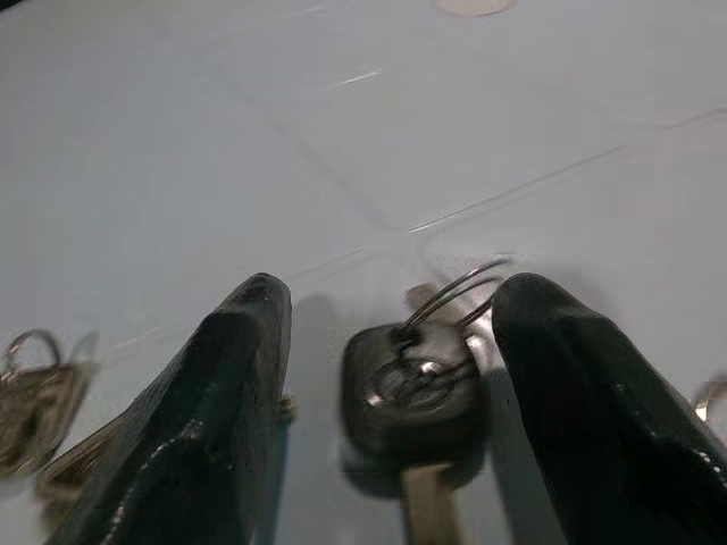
So how far away from us is the black-headed key near <410, 397> in this picture?
It's roughly 9 centimeters from the lens.
How far into the scene is the spot at <393, 92>, counting from the camera?
21 centimeters, roughly.
Estimate how far from the lens the spot at <216, 91> is.
23 centimeters or so.
